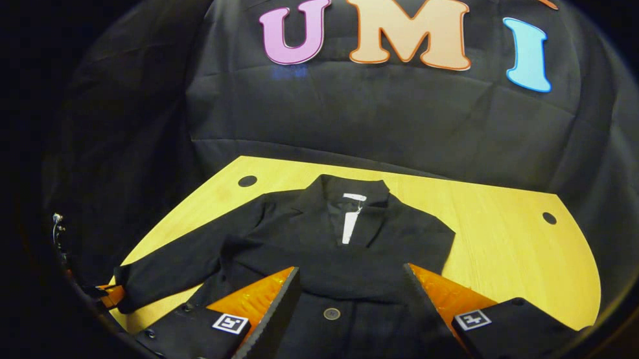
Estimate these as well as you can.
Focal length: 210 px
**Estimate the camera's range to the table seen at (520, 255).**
About 241 millimeters.

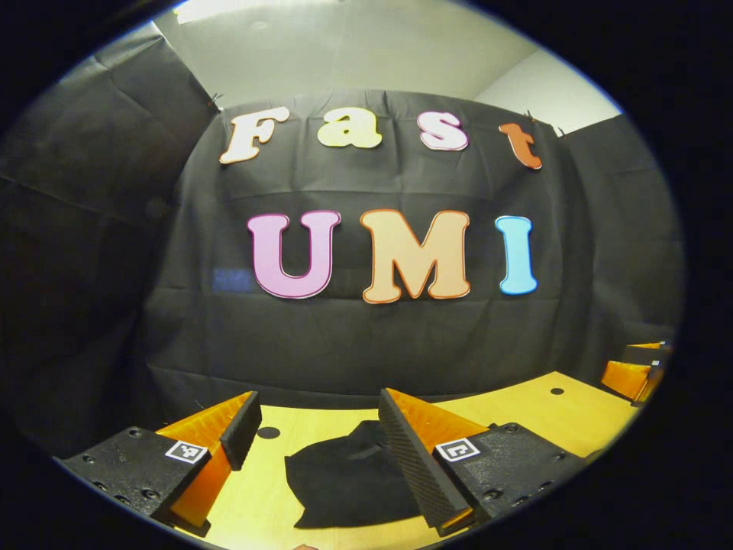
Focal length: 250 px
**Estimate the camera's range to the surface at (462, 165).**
About 698 millimeters.

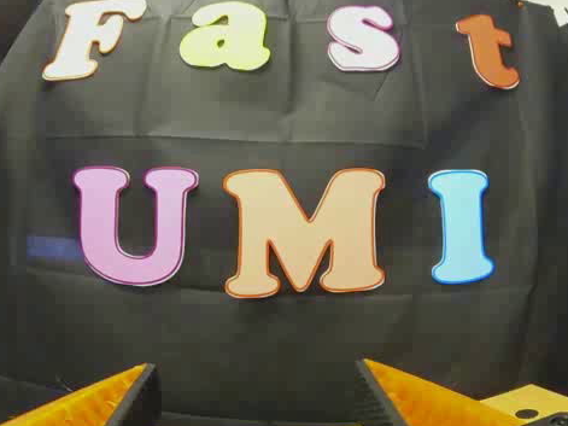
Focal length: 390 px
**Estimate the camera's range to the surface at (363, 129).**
About 797 millimeters.

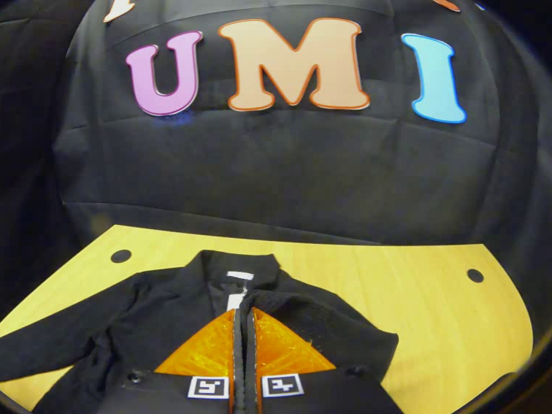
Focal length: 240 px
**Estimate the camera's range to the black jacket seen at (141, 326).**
About 288 millimeters.

